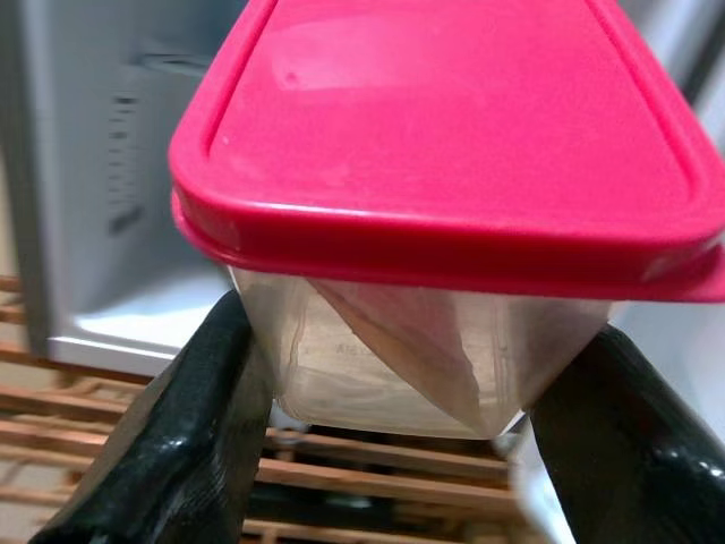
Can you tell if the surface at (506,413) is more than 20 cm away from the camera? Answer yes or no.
no

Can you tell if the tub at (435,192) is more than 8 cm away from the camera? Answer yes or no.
no

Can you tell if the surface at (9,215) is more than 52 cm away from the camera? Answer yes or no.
no

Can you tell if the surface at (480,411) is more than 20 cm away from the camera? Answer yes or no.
no

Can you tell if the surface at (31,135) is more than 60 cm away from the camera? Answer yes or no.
no

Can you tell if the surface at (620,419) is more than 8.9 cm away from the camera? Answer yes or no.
no

